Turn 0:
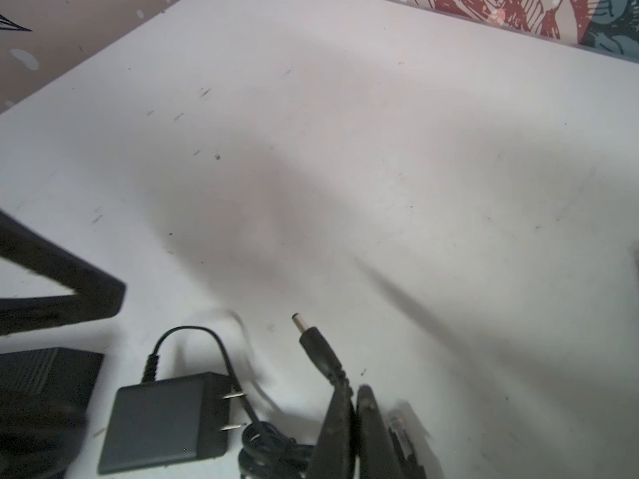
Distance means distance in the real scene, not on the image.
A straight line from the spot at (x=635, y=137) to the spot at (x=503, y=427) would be 20 cm long.
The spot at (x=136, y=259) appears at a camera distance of 24 cm.
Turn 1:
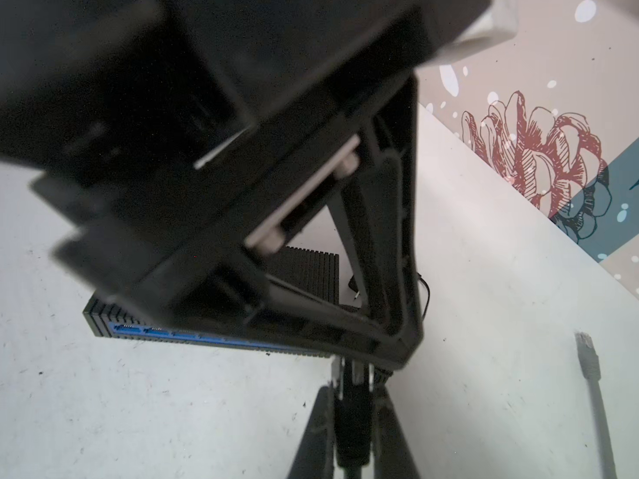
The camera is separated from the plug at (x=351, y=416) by 9 cm.
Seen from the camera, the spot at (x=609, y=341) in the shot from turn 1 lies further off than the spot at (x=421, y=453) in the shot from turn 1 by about 10 cm.
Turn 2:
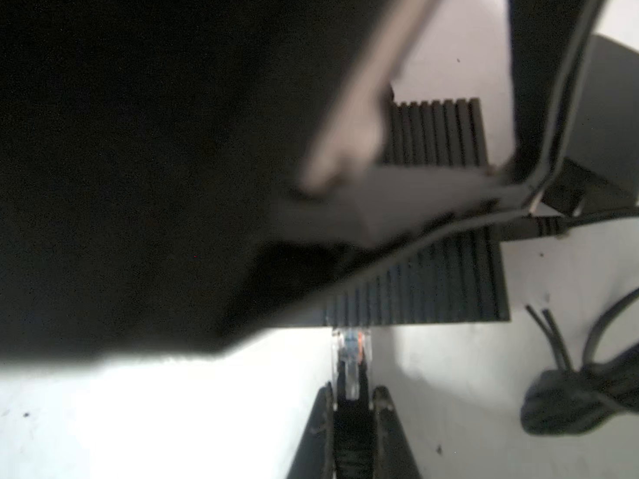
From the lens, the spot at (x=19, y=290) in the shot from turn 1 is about 20 cm away.
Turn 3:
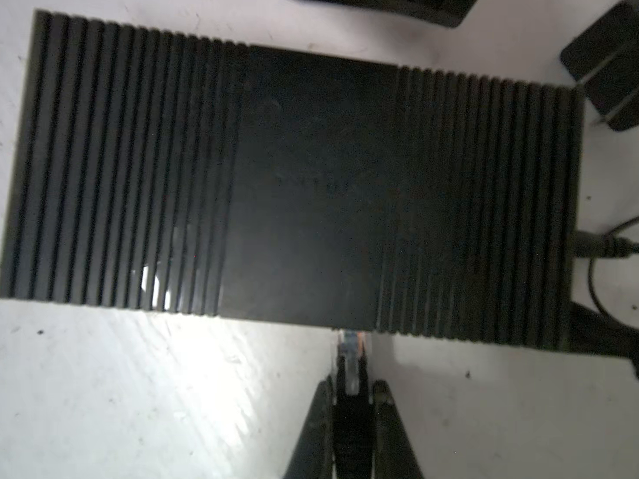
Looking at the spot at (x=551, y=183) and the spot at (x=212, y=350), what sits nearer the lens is the spot at (x=551, y=183).
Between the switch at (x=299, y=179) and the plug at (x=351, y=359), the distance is 5 cm.
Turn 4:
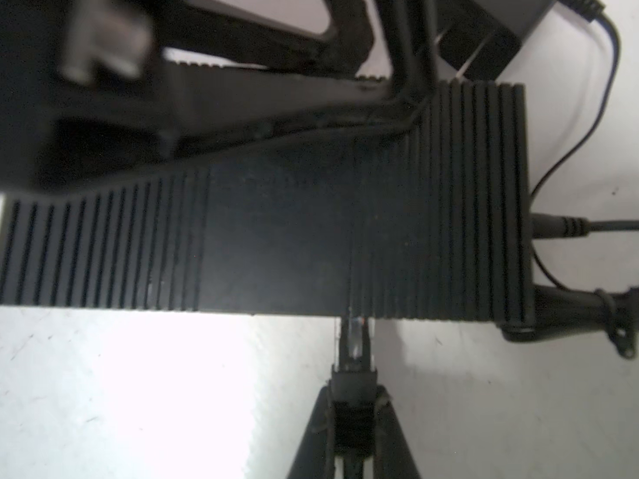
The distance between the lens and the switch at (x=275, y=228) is 8 cm.
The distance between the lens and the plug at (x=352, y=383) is 8 cm.
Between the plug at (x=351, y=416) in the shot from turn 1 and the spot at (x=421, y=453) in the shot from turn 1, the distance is 14 cm.
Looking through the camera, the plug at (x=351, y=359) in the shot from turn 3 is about 9 cm away.
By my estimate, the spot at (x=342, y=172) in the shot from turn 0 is 22 cm from the camera.
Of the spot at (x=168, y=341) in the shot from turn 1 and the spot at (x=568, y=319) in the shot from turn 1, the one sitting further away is the spot at (x=568, y=319) in the shot from turn 1.
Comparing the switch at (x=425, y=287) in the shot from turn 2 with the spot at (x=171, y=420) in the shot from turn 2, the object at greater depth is the spot at (x=171, y=420) in the shot from turn 2.
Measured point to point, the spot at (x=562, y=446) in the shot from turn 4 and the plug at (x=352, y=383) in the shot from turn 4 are 8 cm apart.
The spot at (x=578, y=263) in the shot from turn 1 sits 35 cm from the camera.
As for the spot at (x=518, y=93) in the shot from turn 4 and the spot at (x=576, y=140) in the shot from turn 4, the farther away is the spot at (x=576, y=140) in the shot from turn 4.
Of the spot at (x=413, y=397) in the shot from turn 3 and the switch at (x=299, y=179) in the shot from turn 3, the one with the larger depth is the spot at (x=413, y=397) in the shot from turn 3.
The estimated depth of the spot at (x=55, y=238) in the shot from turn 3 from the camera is 8 cm.
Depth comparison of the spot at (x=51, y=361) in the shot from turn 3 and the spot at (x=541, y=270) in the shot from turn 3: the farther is the spot at (x=51, y=361) in the shot from turn 3.
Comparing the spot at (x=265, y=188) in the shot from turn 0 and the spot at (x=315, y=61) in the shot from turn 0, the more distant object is the spot at (x=315, y=61) in the shot from turn 0.
